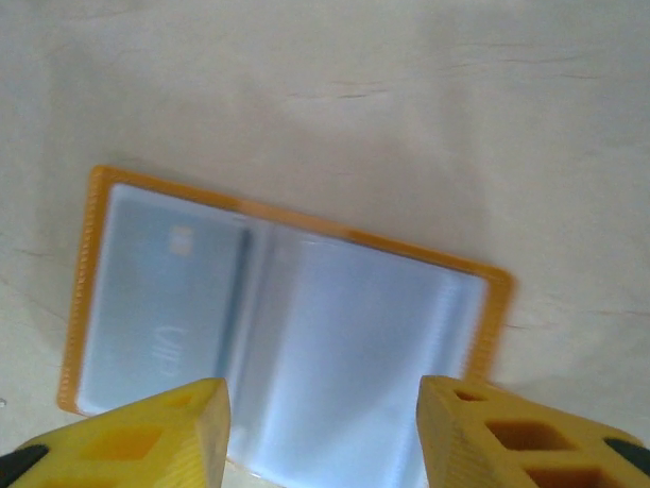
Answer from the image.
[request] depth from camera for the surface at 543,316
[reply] 14.3 cm
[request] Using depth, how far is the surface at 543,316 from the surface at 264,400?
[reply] 10.3 cm
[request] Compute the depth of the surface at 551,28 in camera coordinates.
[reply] 13.4 cm
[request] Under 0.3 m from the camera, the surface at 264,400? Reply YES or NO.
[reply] YES
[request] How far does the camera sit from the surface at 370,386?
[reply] 14.8 cm
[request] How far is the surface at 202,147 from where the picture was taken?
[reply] 15.8 cm
